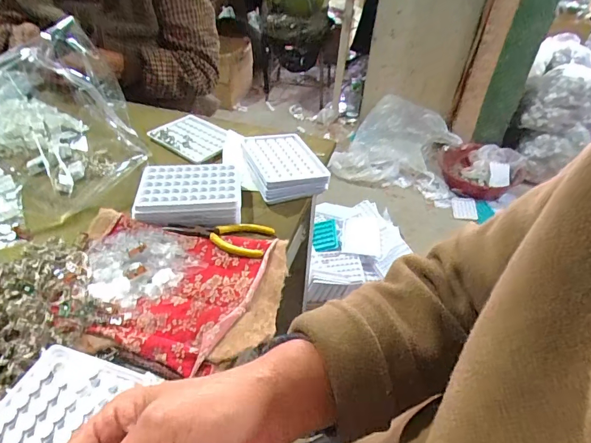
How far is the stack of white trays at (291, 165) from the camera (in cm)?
58.1
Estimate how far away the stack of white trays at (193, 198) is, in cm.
51.7
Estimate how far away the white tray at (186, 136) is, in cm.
66.0
